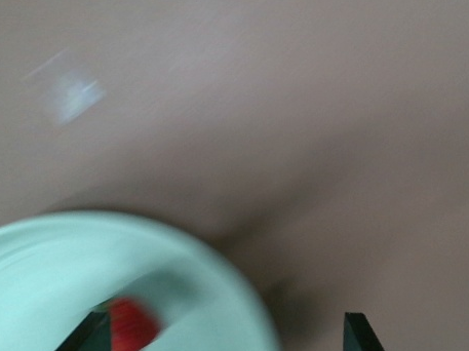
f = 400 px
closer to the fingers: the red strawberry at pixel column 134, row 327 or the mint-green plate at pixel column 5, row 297 The red strawberry
